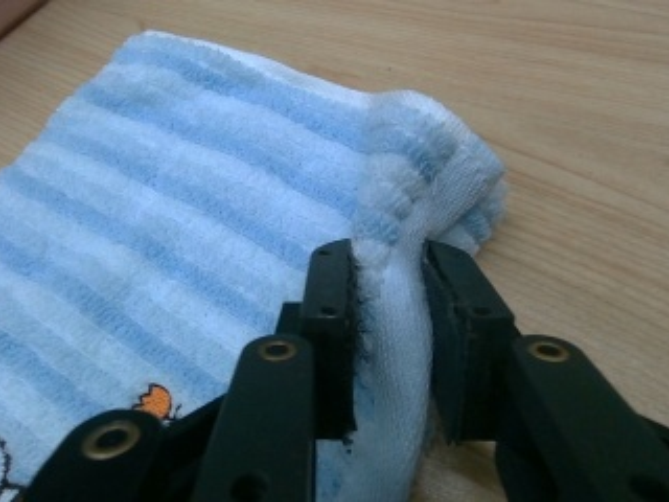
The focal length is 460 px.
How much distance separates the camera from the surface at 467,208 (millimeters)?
93 millimeters
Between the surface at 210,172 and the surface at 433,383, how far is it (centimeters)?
8.2 centimeters
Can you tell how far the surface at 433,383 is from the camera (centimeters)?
8.0 centimeters
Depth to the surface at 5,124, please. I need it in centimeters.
18.0 centimeters
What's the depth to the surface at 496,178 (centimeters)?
9.4 centimeters
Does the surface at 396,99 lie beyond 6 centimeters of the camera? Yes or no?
Yes
